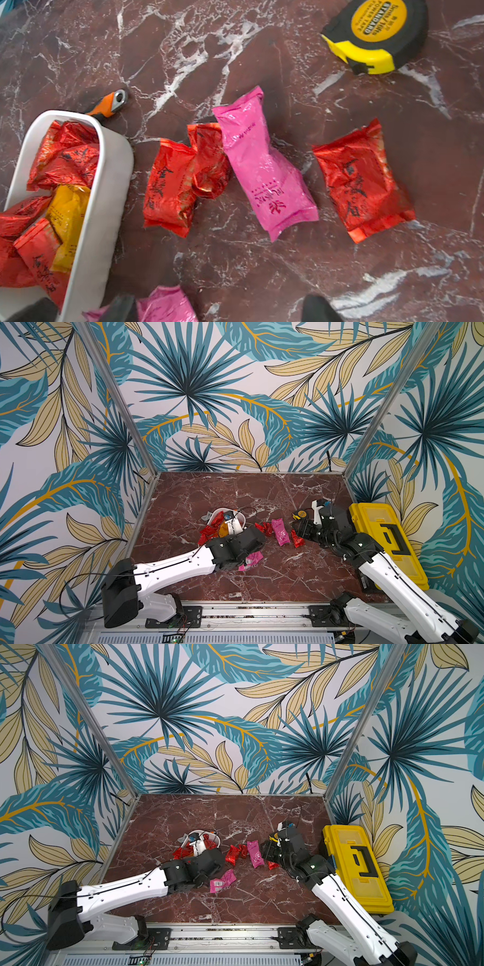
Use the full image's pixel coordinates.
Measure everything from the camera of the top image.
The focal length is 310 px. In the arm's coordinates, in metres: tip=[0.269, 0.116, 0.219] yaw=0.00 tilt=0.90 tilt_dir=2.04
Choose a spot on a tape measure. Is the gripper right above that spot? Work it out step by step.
Tape measure: at (376, 24)
Going straight down, the gripper lands at: (335, 266)
Error right in the picture ≈ 0.057 m
Error up in the picture ≈ 0.180 m
Picture right, in the arm's axes = (cos(yaw), sin(yaw)) = (cos(0.00), sin(0.00)) = (1.000, 0.000)
Picture up, in the arm's axes = (-sin(yaw), cos(yaw)) = (0.000, 1.000)
Move = error right × picture right + error up × picture up = 0.057 × (1.000, 0.000) + 0.180 × (0.000, 1.000) = (0.057, 0.180) m
New position = tip + move = (0.269, 0.116) + (0.057, 0.180) = (0.326, 0.296) m
Distance to move = √(0.057² + 0.180²) = 0.189 m
Lined up (within 0.02 m)? 0.189 ≥ 0.02, so no
